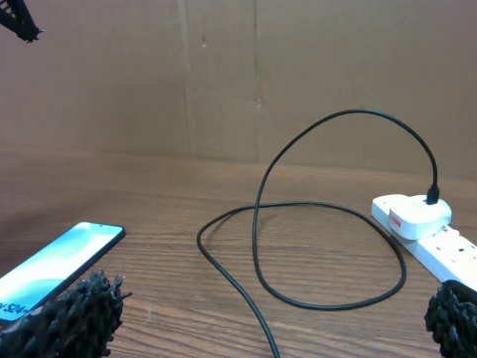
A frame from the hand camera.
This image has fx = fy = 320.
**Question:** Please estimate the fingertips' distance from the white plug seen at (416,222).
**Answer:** About 31.5cm

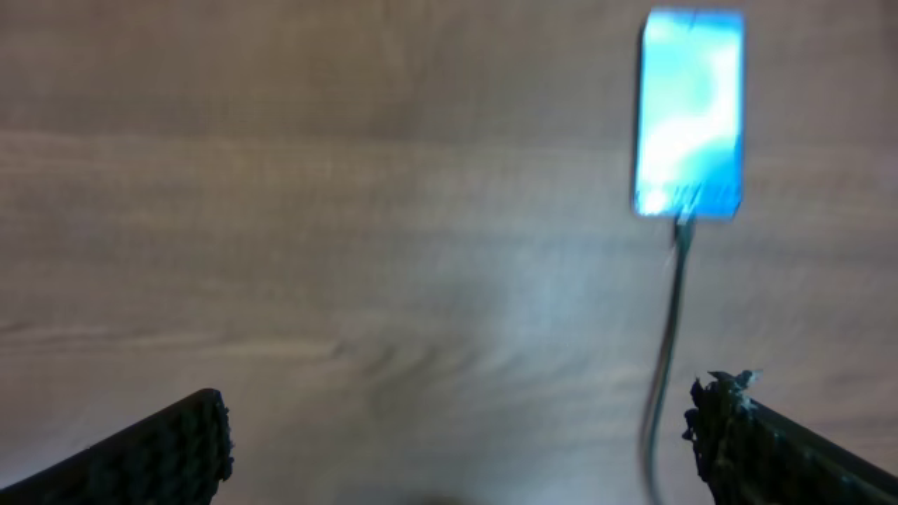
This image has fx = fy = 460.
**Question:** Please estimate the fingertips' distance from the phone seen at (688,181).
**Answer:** About 31.3cm

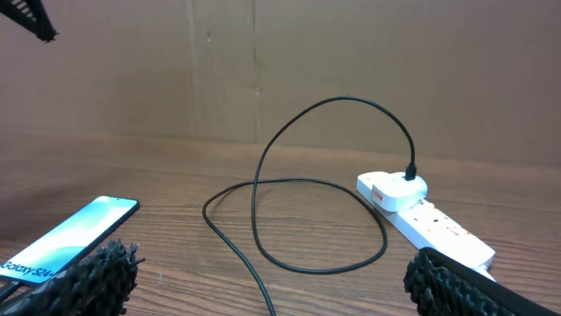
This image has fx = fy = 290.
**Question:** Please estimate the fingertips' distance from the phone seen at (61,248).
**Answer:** About 36.9cm

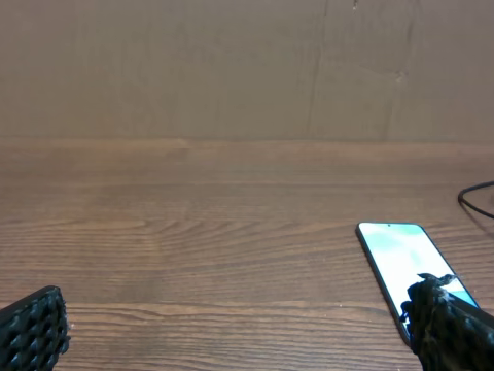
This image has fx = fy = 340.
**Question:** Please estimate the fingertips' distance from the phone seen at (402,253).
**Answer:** About 31.4cm

